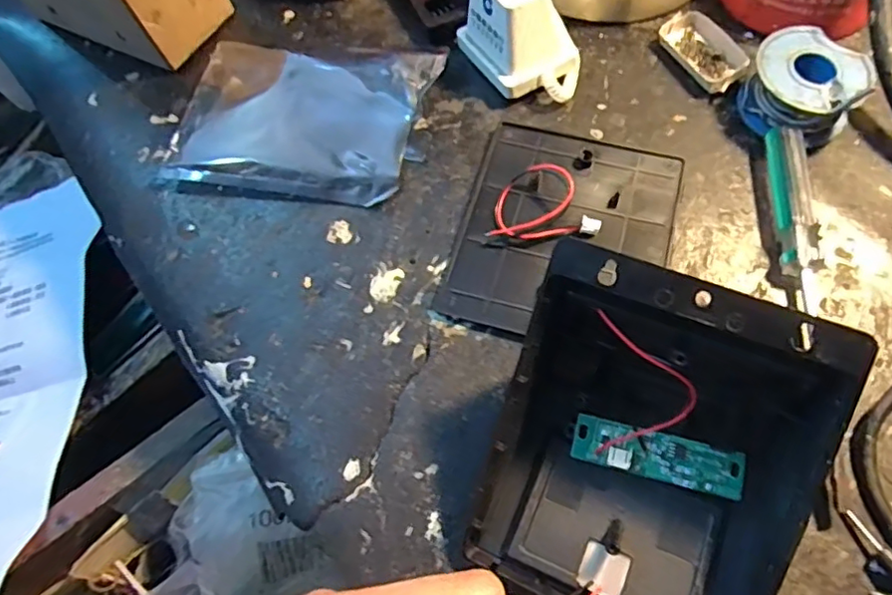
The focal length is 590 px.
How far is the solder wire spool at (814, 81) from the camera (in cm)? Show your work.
Edges: (820, 29), (758, 137)
Actual size ≈ 6.1 cm
Size in the image = √((820 − 758)² + (137 − 29)²) = 125 px
Distance = focal length × actual size / size in the image = 590 × 6.1 / 125 = 28.8 cm
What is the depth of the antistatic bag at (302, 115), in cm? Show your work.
Edges: (160, 178), (445, 55)
Actual size ≈ 15.8 cm
Size in the image = √((445 − 160)² + (178 − 55)²) = 310 px
Distance = focal length × actual size / size in the image = 590 × 15.8 / 310 = 30.1 cm
